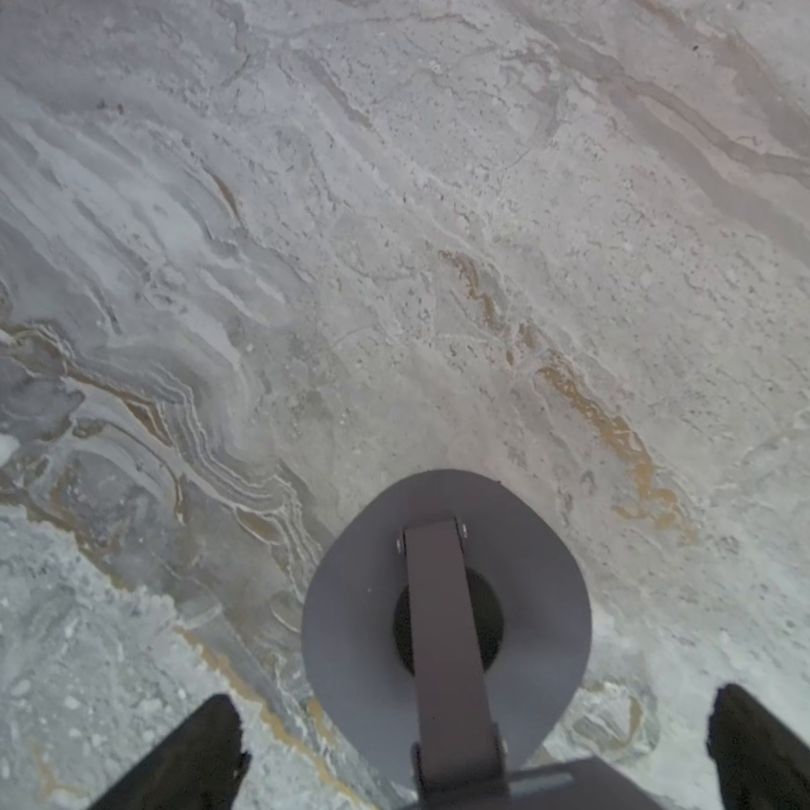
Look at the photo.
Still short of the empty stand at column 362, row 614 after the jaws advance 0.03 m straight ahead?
yep

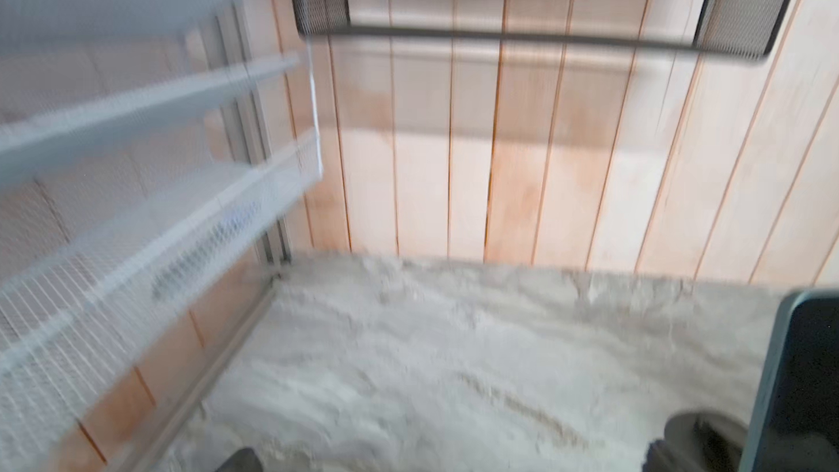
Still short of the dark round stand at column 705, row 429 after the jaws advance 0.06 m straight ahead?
yep

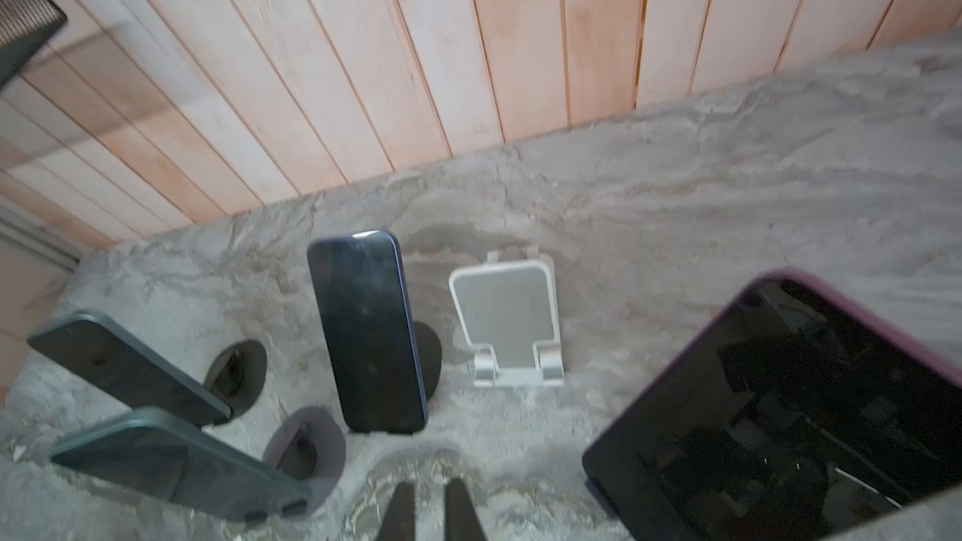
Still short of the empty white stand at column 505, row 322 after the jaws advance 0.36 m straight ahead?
nope

